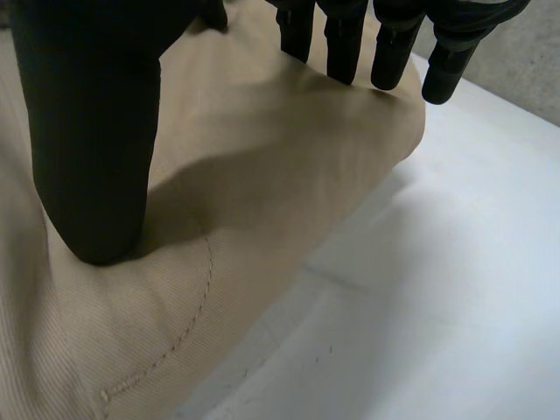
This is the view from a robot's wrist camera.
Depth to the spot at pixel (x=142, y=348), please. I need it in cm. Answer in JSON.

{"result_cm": 10.0}

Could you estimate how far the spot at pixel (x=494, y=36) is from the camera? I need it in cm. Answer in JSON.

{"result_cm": 50.5}

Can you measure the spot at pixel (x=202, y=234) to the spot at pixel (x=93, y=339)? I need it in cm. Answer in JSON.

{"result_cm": 4.7}

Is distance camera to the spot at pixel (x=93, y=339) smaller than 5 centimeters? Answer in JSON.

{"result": false}

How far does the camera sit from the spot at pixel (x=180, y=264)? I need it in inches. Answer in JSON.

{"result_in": 4.6}

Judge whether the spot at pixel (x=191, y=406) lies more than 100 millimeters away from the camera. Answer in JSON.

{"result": true}

